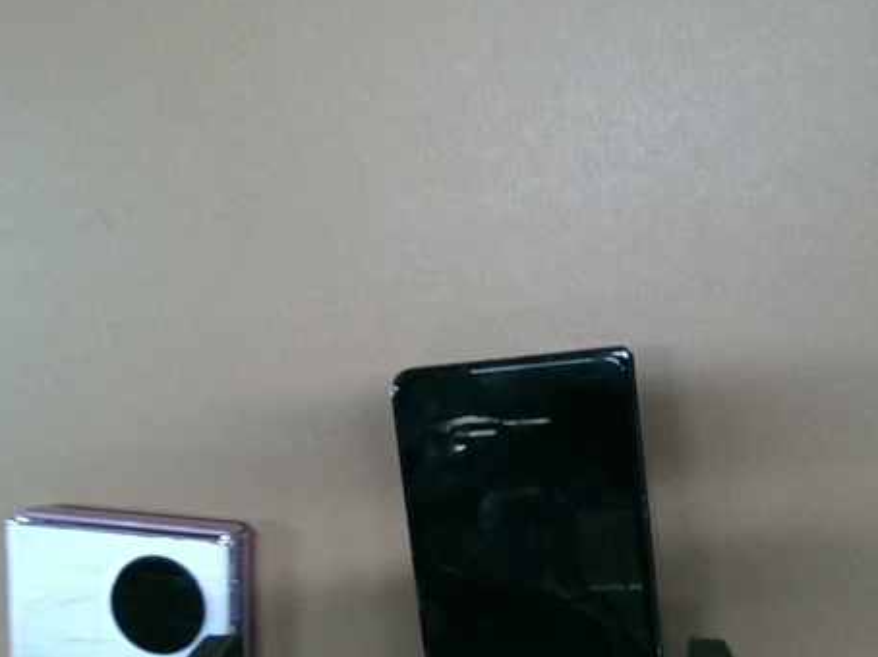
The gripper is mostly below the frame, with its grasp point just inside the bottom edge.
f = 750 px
Lining up with the black phone near (523,478) — what's the left/right and up/down move for the gripper (cm)?
Answer:
Right 1.3cm, up 2.8cm
So how far away from us is the black phone near (523,478) in this picture (cm)?
Answer:
21.3cm
